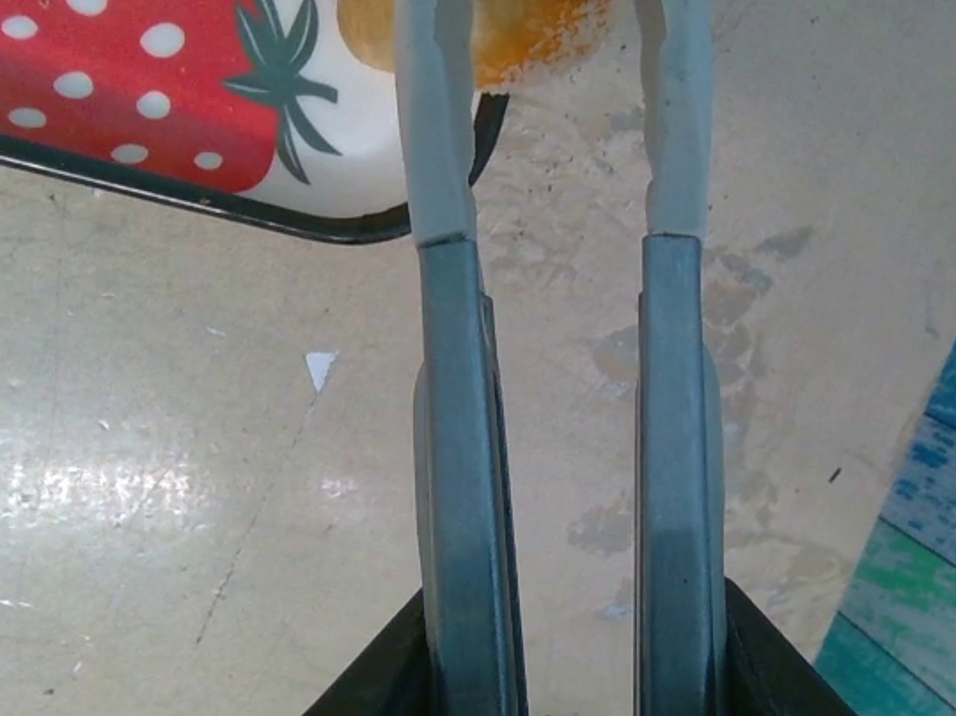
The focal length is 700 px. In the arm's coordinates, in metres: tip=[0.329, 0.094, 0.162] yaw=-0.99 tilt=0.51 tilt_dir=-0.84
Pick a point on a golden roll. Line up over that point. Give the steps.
Golden roll: pixel (369, 18)
Where the gripper would land: (578, 615)
Gap right in the picture ≈ 0.011 m (as if seen from straight overhead; perspective puts the point's pixel left of the landing spot)
Gap up in the picture ≈ 0.082 m
Picture right, in the arm's axes = (cos(yaw), sin(yaw)) = (cos(-0.99), sin(-0.99)) = (0.549, -0.836)
Picture up, in the arm's axes = (-sin(yaw), cos(yaw)) = (0.836, 0.549)
Move = gap right × picture right + gap up × picture up = 0.011 × (0.549, -0.836) + 0.082 × (0.836, 0.549) = (0.075, 0.036) m
New position = tip + move = (0.329, 0.094) + (0.075, 0.036) = (0.404, 0.130) m
Length of the move = √(0.075² + 0.036²) = 0.083 m
Already lined up (within 0.02 m)? 0.083 ≥ 0.02, so no
